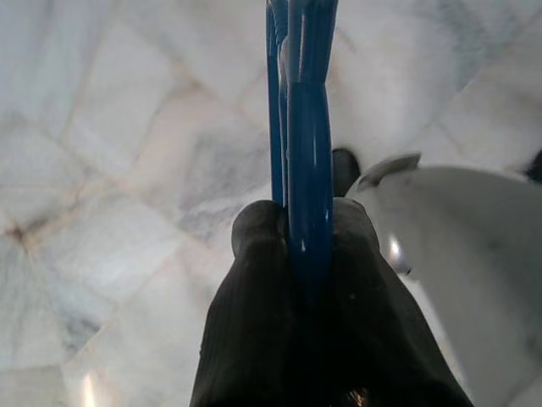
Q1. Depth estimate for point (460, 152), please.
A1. Approx. 57.3 cm

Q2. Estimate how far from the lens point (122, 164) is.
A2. Approx. 64.3 cm

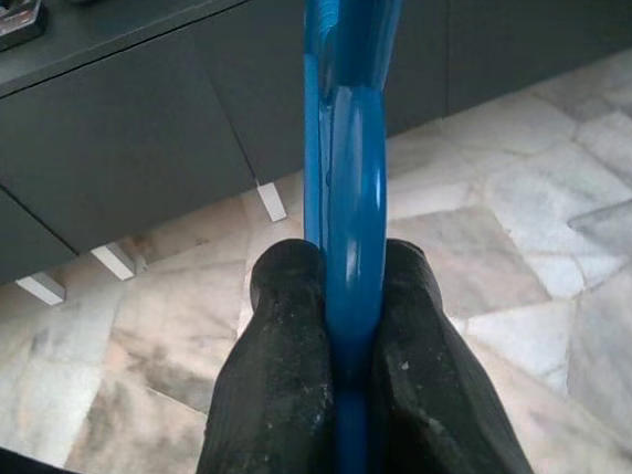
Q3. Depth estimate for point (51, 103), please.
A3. Approx. 61.2 cm

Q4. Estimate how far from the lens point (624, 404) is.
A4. Approx. 68.2 cm

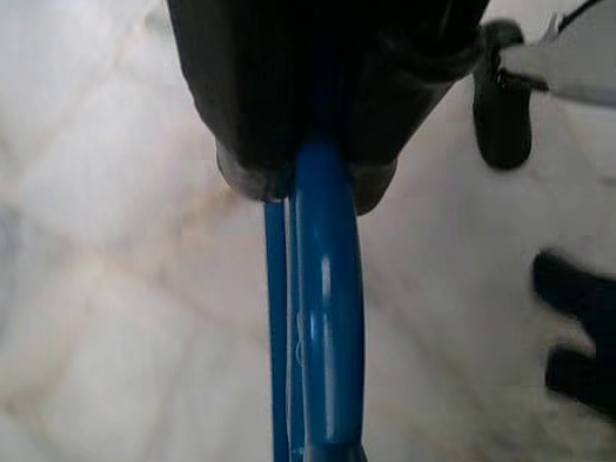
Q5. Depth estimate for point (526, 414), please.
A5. Approx. 62.7 cm

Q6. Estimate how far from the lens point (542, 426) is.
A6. Approx. 63.0 cm

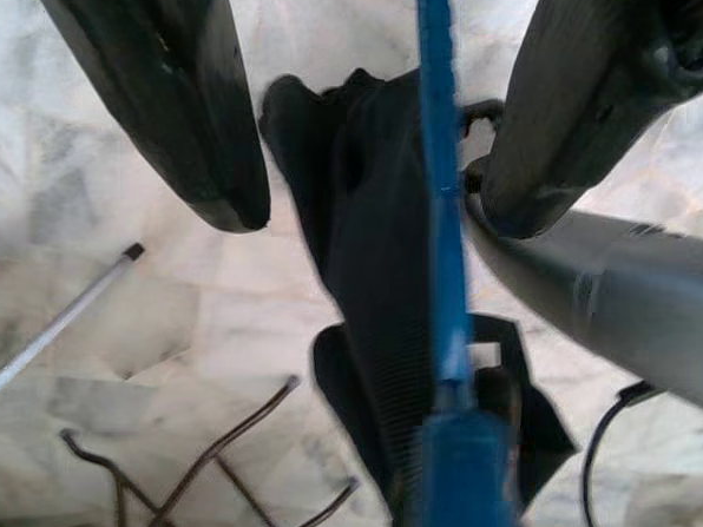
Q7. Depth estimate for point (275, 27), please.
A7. Approx. 70.4 cm

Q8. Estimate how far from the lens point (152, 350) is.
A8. Approx. 100.8 cm

